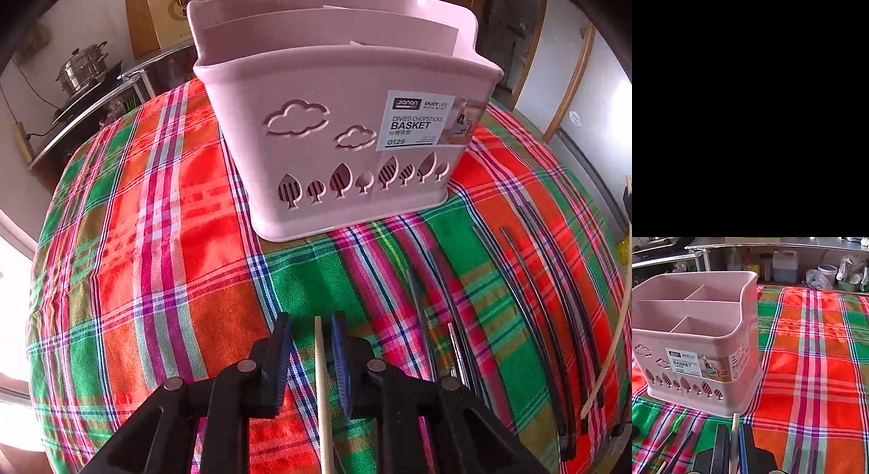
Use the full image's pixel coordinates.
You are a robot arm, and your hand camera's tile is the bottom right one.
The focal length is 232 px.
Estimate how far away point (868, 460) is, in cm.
19.5
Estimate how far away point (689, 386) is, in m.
0.265
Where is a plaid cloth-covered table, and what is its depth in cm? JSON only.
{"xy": [865, 392], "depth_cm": 26.3}
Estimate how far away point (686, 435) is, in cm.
25.3
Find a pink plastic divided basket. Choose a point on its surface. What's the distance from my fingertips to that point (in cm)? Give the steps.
Where the fingertips would meet: at (733, 437), depth ≈ 12.9 cm
Pink plastic divided basket: at (695, 351), depth ≈ 21.9 cm
Ahead = object depth − fingertip depth = 21.9 − 12.9 = 9.0 cm
Right of the fingertips ≈ -3.5 cm
Down from the fingertips ≈ -5.8 cm
Distance = √(ahead² + right² + down²) = √(9.0² + (-3.5)² + (-5.8)²) = 11.3 cm
